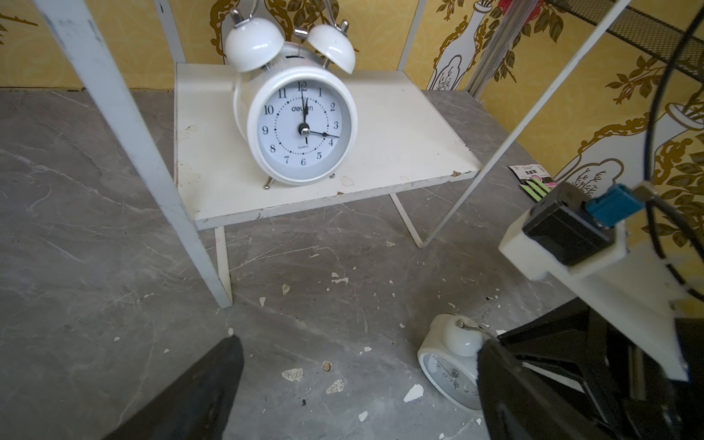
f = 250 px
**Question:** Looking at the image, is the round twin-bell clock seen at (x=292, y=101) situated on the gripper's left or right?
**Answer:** left

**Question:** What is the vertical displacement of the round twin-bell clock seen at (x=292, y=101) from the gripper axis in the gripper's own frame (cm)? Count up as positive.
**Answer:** +7.7

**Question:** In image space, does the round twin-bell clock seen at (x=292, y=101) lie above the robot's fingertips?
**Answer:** yes

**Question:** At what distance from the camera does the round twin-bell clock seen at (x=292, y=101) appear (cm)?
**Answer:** 15.4

